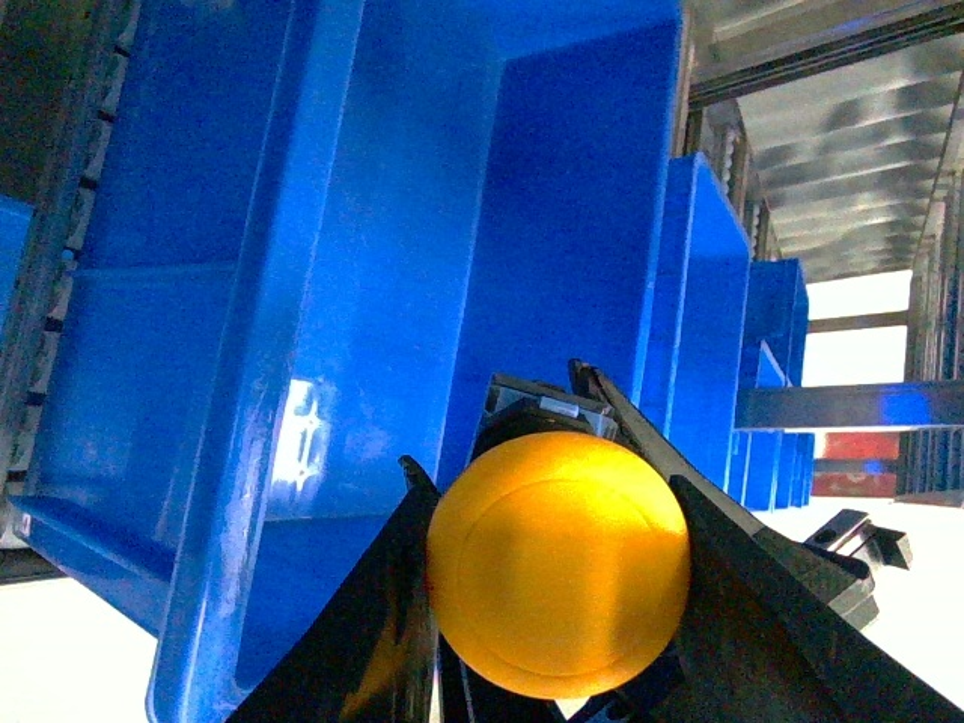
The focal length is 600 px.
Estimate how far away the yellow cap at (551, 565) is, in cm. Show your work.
Real size ≈ 3.6 cm
Edge pixels: (428, 565), (689, 565)
Size in the image = 689 - 428 = 261 px
Distance from the camera = focal length · real size / size in the image = 600 · 3.6 / 261 = 8.3 cm
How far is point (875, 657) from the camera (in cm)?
6.5
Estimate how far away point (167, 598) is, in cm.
15.3
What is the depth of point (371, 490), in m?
0.43
